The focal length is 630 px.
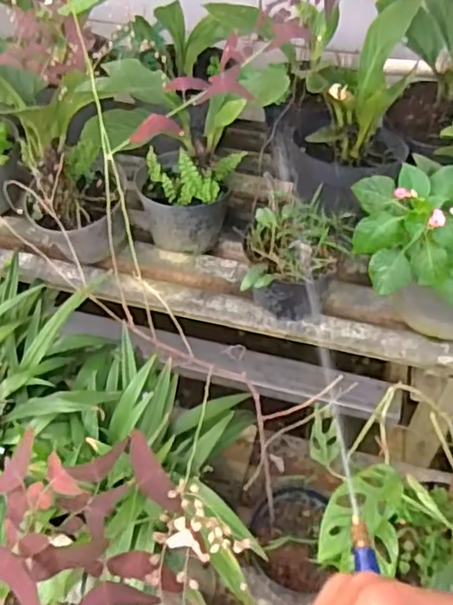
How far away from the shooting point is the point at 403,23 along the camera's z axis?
3.076ft

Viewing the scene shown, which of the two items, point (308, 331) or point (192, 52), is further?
point (192, 52)

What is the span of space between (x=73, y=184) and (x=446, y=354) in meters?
0.623

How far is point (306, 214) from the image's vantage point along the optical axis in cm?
93.6

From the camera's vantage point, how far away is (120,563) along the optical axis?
38.6 centimetres

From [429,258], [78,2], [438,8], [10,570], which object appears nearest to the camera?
[10,570]

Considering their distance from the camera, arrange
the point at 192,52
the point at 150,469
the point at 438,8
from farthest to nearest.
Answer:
the point at 192,52 → the point at 438,8 → the point at 150,469

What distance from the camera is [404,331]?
974 mm

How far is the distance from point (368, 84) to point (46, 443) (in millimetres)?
723

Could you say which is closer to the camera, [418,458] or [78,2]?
[78,2]

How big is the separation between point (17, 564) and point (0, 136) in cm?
81.1

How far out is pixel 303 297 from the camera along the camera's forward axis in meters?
0.955

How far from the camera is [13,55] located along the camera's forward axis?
2.292 feet

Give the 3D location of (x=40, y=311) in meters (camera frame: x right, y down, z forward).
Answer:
(-0.279, 0.012, 0.949)

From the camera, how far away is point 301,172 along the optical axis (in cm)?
104.1

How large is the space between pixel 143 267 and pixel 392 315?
0.413 meters

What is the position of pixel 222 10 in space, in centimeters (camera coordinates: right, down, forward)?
(-0.6, -48.8, 101.3)

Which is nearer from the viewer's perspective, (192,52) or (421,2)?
(421,2)

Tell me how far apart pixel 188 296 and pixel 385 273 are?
349 mm

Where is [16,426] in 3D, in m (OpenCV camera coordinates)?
(-0.286, 0.167, 0.880)

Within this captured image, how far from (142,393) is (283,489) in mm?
285

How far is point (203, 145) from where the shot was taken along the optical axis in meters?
0.994

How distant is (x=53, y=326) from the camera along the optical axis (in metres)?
0.901
